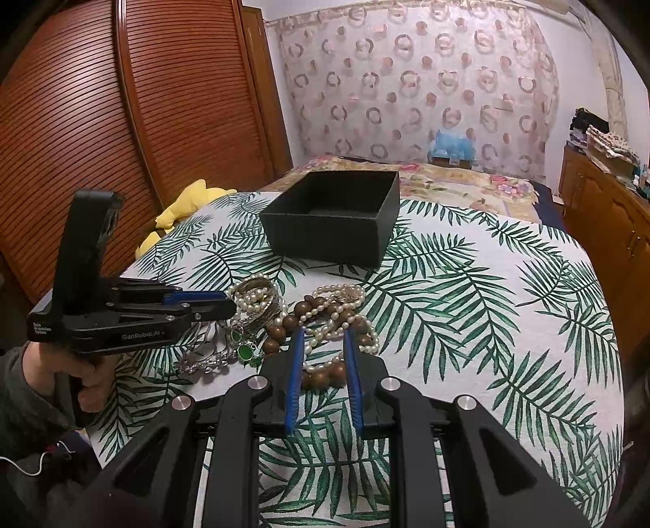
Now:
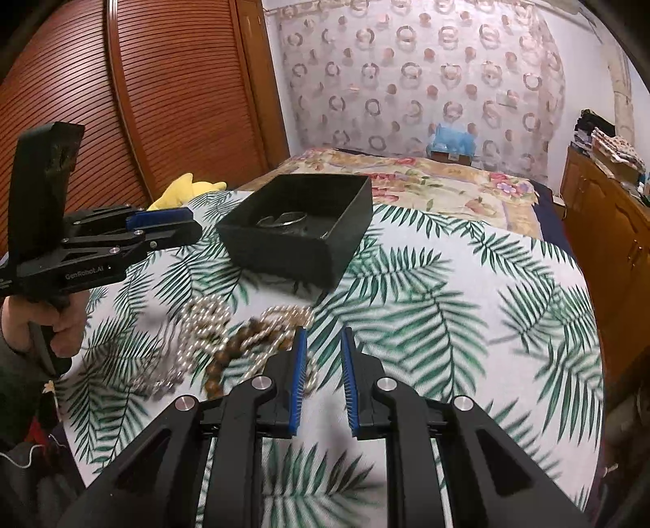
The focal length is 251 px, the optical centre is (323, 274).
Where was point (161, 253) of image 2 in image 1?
[189, 249]
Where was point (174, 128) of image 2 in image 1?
[184, 136]
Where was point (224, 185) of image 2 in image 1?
[234, 192]
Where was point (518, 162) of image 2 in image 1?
[516, 164]
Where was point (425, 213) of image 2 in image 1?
[445, 206]
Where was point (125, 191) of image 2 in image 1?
[135, 197]
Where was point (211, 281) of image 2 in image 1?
[252, 269]
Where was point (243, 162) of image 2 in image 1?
[251, 170]
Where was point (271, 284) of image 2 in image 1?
[316, 268]
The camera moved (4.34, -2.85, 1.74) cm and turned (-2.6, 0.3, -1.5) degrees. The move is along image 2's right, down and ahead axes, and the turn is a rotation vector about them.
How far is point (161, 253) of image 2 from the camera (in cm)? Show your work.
Match in image 1: (189, 249)
Lens distortion: too large to triangulate
Depth ≈ 33.3 cm
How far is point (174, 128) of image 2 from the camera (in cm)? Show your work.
Match in image 1: (184, 136)
Lens distortion: too large to triangulate
Depth ≈ 79.3 cm
